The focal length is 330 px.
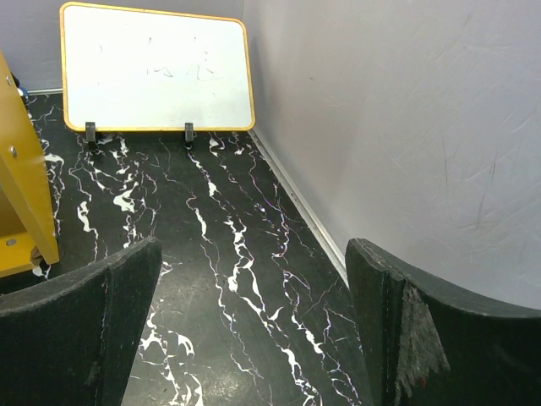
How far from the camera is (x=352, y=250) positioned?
14.0 cm

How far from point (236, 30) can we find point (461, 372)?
0.642 meters

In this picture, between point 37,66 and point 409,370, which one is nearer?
point 409,370

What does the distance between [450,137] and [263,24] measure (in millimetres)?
414

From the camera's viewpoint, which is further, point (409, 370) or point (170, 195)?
point (170, 195)

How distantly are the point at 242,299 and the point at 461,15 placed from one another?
35.4cm

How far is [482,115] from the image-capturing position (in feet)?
0.895

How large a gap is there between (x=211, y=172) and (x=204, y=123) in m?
0.092

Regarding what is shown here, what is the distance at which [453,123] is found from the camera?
299mm

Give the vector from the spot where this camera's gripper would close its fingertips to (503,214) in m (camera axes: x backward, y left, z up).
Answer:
(-0.129, -0.204, 0.010)

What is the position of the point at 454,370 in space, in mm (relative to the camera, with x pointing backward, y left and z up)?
(-67, -37, -33)

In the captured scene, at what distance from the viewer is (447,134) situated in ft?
1.005

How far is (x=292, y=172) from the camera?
23.16 inches

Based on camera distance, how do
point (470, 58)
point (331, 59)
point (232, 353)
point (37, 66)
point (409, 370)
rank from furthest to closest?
1. point (37, 66)
2. point (331, 59)
3. point (232, 353)
4. point (470, 58)
5. point (409, 370)

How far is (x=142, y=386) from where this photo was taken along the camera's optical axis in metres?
0.321

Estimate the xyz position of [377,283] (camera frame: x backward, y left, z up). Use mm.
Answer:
(-109, -35, -26)

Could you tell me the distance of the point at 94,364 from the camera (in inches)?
3.56

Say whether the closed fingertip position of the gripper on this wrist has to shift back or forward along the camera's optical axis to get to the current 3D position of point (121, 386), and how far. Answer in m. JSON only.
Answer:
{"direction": "back", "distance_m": 0.042}

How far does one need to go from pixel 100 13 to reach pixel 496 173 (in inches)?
23.50

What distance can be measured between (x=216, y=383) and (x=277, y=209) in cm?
25.3

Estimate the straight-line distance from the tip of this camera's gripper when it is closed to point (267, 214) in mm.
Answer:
346

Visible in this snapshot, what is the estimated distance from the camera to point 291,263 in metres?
0.447

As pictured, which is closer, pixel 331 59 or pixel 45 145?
pixel 331 59

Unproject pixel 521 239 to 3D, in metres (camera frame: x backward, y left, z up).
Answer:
(-0.270, -0.205, -0.028)

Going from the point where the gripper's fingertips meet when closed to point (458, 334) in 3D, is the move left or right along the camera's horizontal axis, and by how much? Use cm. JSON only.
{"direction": "right", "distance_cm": 4.5}

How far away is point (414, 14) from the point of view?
1.006 feet

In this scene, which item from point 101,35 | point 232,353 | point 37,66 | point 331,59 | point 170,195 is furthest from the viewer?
point 37,66
